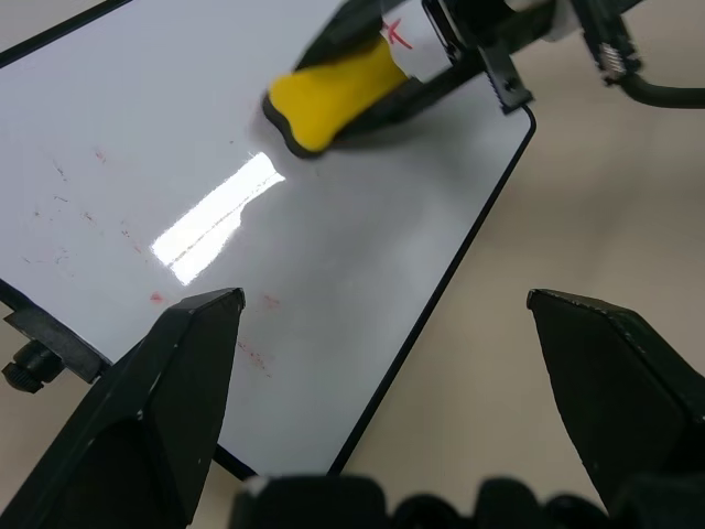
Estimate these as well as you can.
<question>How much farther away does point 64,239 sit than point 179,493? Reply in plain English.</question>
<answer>Just about 7.2 cm.</answer>
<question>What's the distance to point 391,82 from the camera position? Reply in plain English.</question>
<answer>Estimated at 19.8 cm.</answer>
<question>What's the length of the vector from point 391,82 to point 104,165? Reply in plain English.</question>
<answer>Approximately 12.5 cm.</answer>
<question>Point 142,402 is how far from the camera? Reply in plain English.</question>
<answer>Looks like 5.9 cm.</answer>
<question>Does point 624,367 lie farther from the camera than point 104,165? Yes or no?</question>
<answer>No.</answer>
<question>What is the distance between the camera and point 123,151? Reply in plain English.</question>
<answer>Somewhere near 15.5 cm.</answer>
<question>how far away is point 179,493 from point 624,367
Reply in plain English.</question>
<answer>7.3 cm</answer>
